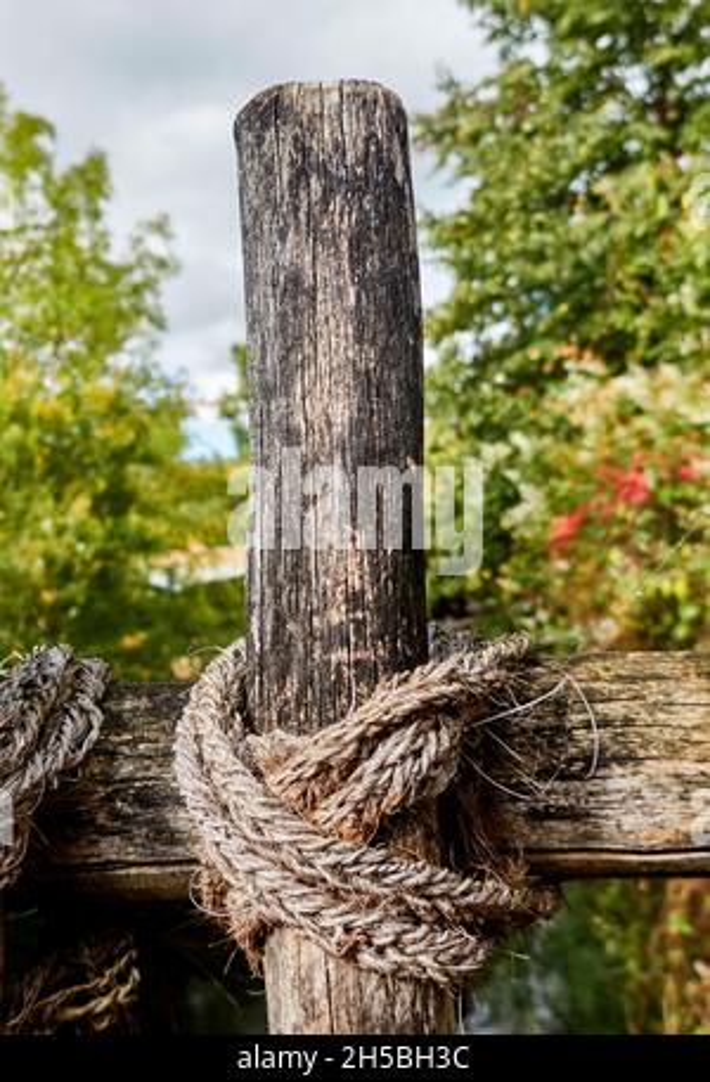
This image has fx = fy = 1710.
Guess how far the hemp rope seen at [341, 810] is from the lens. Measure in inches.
38.0
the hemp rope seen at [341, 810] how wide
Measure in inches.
9.1
